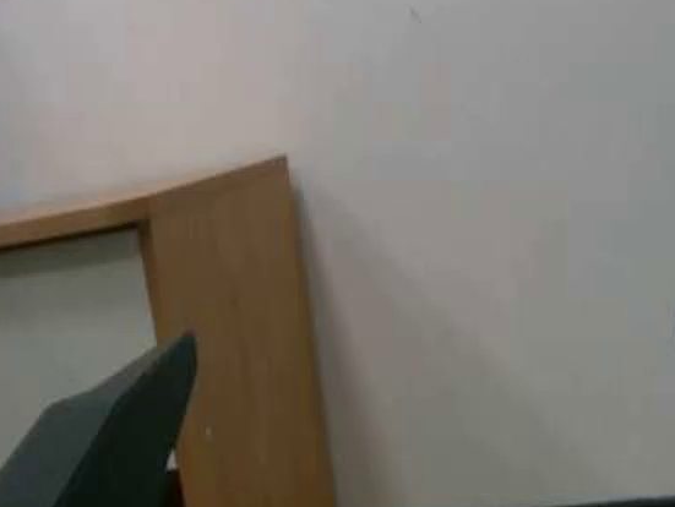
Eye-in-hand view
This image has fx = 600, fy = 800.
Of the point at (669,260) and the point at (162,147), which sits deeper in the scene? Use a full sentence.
As for the point at (669,260) and the point at (162,147), the farther away is the point at (162,147).
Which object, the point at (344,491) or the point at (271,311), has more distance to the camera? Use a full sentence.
Comparing the point at (344,491) with the point at (271,311), the object at greater depth is the point at (344,491).
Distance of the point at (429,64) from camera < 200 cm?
yes
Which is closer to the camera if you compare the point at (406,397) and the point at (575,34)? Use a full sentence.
Comparing how far the point at (406,397) and the point at (575,34) are from the camera, the nearer is the point at (575,34).
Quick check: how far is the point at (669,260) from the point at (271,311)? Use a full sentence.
The distance from the point at (669,260) to the point at (271,311) is 47.7 cm.
